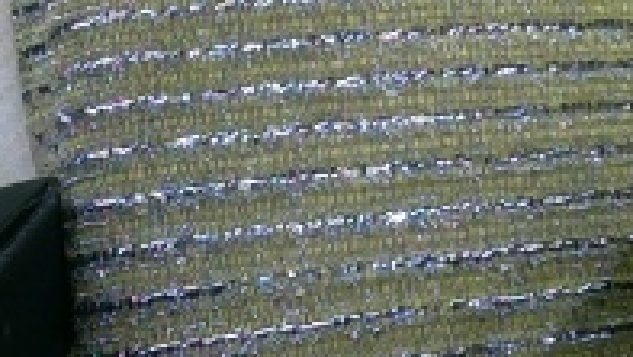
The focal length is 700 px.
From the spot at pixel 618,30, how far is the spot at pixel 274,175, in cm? about 6.4 centimeters
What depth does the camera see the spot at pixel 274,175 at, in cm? about 9.0 centimeters
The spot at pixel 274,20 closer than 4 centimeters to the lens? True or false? false
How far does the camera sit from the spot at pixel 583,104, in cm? about 10.3 centimeters
